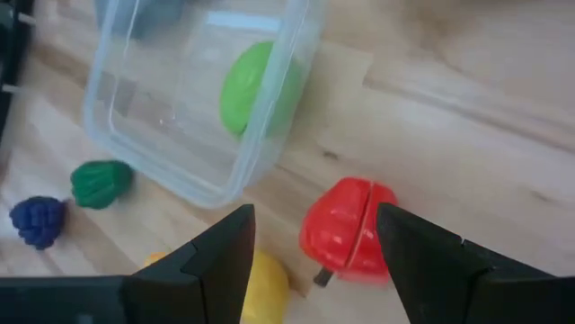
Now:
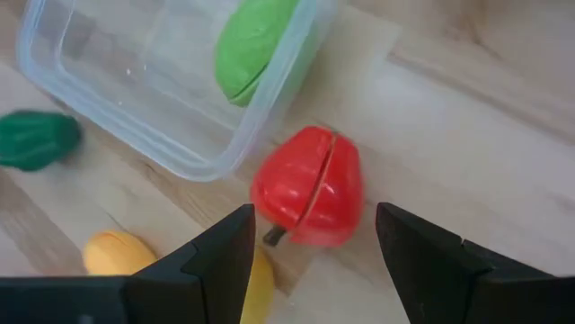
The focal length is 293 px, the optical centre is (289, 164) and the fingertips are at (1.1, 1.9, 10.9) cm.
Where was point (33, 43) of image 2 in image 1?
[93, 110]
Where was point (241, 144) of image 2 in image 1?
[239, 172]
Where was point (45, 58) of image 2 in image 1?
[102, 119]
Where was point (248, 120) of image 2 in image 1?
[243, 152]
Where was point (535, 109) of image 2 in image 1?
[503, 113]
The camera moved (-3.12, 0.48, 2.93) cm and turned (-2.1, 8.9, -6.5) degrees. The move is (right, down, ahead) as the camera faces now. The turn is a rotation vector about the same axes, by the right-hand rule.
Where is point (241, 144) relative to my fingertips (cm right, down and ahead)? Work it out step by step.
Match in image 1: (239, 172)
Lens distortion: small
With the camera's turn undone = (239, 172) rotated by (2.1, -8.9, 6.5) degrees = (191, 153)
Disparity in x = 191 - 241 = -50 px
Pixels from centre = 191 - 289 = -98 px
Depth = (focal length * move right - pixels from centre * move ahead) / disparity = (293 * (-3.12) - (-98) * 2.93) / (-50) = (-914.16 - (-287.14)) / (-50) = -627.02 / (-50) = 12.5 cm
Right of the camera = (x - centre x) * depth / focal length = (241 - 289) * 12.5 / 293 = -2.0 cm
Down from the camera = (y - centre y) * depth / focal length = (144 - 164) * 12.5 / 293 = -0.9 cm
From the fingertips = (right, down, depth) - fingertips = (-2.0, -0.9, 12.5) - (1.1, 1.9, 10.9) = (-3.1, -2.8, 1.6) cm
Is that point where the fingertips would close? no
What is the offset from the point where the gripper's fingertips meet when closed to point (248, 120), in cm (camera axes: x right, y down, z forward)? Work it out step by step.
Match in image 1: (243, 152)
Lens distortion: small
With the camera's turn undone = (243, 152) rotated by (2.1, -8.9, 6.5) degrees = (197, 133)
Disparity in x = 197 - 248 = -51 px
Pixels from centre = 197 - 289 = -92 px
Depth = (focal length * move right - pixels from centre * move ahead) / disparity = (293 * (-3.12) - (-92) * 2.93) / (-51) = (-914.16 - (-269.56)) / (-51) = -644.6 / (-51) = 12.6 cm
Right of the camera = (x - centre x) * depth / focal length = (248 - 289) * 12.6 / 293 = -1.8 cm
Down from the camera = (y - centre y) * depth / focal length = (120 - 164) * 12.6 / 293 = -1.9 cm
From the fingertips = (right, down, depth) - fingertips = (-1.8, -1.9, 12.6) - (1.1, 1.9, 10.9) = (-2.9, -3.8, 1.7) cm
Is that point where the fingertips would close? no
